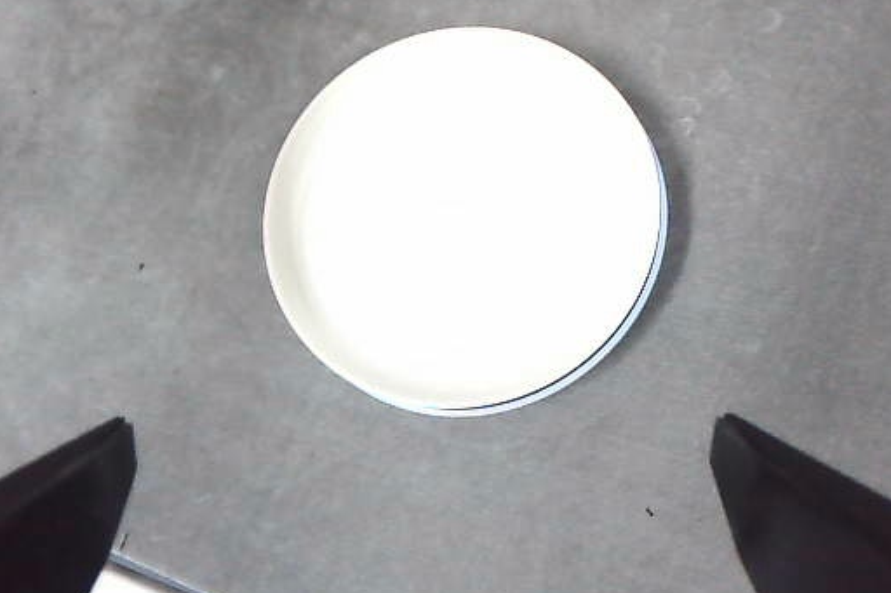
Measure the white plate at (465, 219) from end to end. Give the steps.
Actual span ~ 20.1 cm
Endpoints: (324, 361), (606, 80)
Span in the image = sqrt((606 - 324)**2 + (361 - 80)**2) = 398 px
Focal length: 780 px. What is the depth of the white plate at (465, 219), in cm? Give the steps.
Depth = focal length * actual span / span in the image = 780 * 20.1 / 398 = 39.4 cm
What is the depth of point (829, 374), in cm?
35.0
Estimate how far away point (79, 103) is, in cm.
54.1
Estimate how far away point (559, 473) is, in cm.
37.2
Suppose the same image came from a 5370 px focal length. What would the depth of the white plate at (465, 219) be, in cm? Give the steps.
Depth = focal length * actual span / span in the image = 5370 * 20.1 / 398 = 271.2 cm
